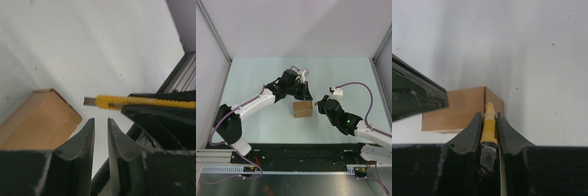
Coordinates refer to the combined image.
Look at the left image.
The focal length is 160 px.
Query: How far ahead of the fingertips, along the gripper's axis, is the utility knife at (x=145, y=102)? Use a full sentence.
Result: The axial distance from the jaws to the utility knife at (x=145, y=102) is 2.6cm.
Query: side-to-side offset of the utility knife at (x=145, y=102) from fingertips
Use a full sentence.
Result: In the left-right direction, the utility knife at (x=145, y=102) is displaced from the claw by 4.9cm to the right.
